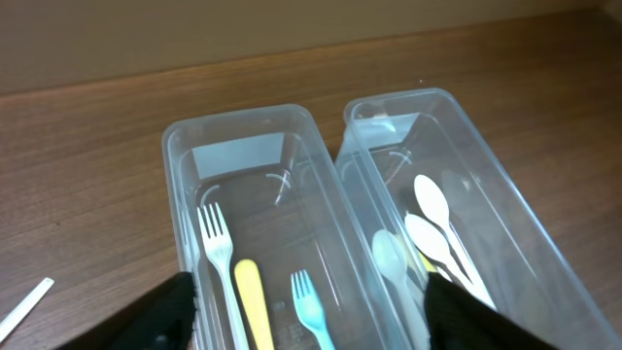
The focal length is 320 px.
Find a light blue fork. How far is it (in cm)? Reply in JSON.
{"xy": [307, 304], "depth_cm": 30.4}
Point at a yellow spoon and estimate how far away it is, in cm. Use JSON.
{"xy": [247, 271], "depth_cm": 30.2}
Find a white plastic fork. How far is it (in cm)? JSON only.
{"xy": [217, 238], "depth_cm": 31.3}
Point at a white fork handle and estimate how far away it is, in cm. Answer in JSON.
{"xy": [238, 333], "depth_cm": 28.2}
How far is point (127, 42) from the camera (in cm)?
36.7
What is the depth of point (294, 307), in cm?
30.2
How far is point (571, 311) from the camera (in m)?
0.278
